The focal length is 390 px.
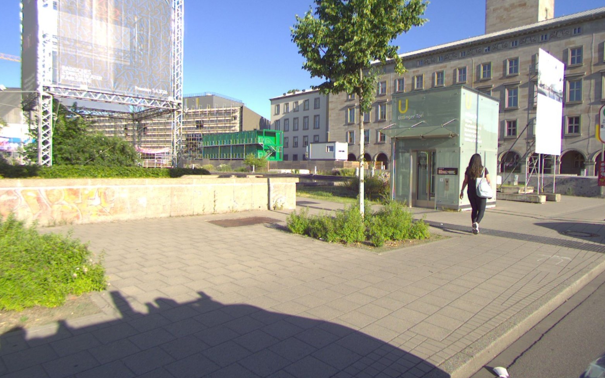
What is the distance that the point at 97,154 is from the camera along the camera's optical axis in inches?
578

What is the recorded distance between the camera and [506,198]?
19.3m

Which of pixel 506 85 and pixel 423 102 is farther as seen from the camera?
pixel 506 85

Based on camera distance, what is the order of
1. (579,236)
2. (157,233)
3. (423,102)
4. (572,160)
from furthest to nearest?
(572,160), (423,102), (579,236), (157,233)

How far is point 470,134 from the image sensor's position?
13773 mm

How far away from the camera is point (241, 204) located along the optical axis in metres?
10.8

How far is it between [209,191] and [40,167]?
632 cm

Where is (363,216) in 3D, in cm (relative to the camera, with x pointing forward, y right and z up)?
(848, 133, -57)

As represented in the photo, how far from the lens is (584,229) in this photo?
9.67 m

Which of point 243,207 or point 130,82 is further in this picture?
point 130,82

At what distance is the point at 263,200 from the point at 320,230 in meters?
4.09

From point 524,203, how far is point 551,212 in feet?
10.5

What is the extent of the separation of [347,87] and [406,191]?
320 inches

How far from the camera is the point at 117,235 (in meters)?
6.85

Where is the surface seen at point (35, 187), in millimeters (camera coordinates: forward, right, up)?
(7463, -5251, 33)

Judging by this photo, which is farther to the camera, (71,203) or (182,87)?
(182,87)

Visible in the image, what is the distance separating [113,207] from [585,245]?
976cm

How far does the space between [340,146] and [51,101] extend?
2002 inches

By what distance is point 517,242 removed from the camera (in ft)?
25.3

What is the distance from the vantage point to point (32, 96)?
559 inches

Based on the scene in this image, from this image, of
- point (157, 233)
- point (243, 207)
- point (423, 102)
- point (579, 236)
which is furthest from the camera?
point (423, 102)

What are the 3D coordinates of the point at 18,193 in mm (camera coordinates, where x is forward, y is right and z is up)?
(7270, -5453, -78)

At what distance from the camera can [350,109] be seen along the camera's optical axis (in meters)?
74.3
